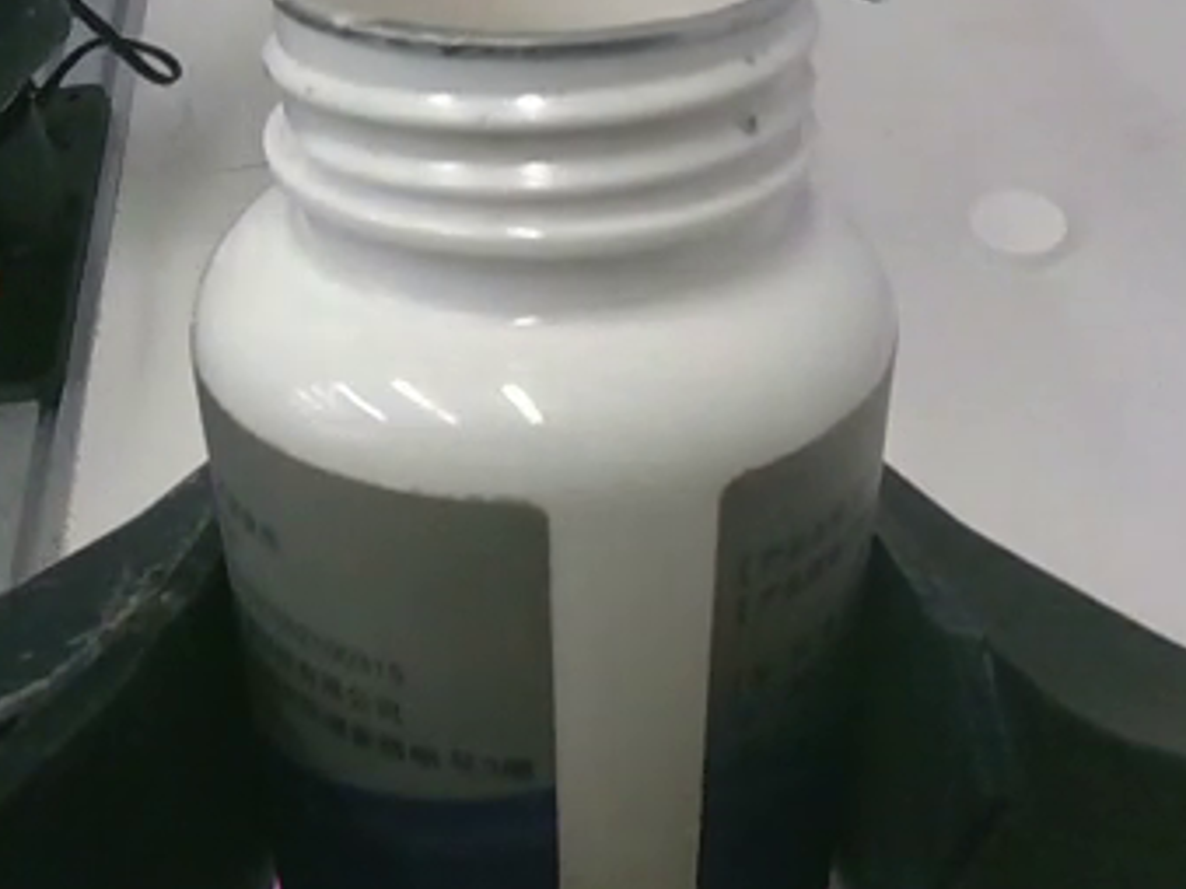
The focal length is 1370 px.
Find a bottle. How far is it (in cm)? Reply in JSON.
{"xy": [544, 330], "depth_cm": 8.0}
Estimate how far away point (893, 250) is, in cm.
56.1
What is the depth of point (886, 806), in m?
0.10
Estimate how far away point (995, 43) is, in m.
0.66
